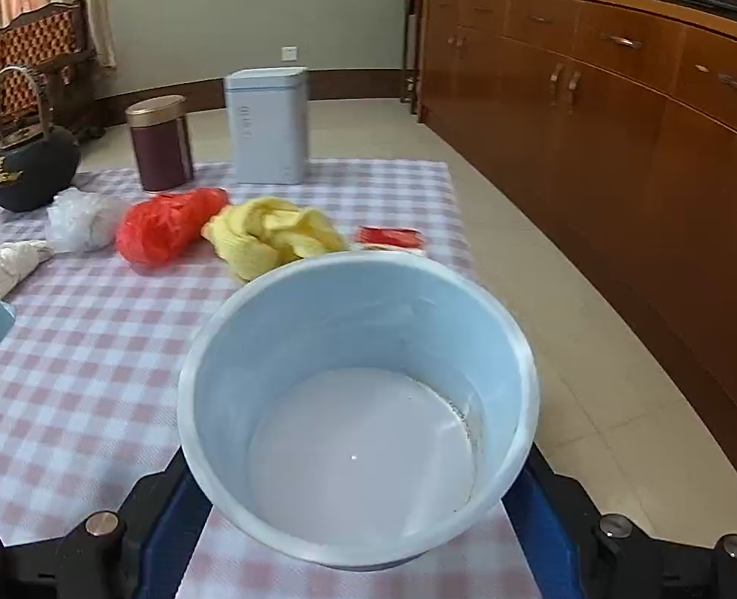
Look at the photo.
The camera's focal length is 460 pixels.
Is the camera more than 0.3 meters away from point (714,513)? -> yes
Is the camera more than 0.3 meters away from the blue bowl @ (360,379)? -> no
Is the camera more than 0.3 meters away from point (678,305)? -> yes
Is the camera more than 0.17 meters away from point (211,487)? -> no
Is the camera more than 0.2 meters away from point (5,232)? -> yes
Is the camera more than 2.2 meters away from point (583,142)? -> no
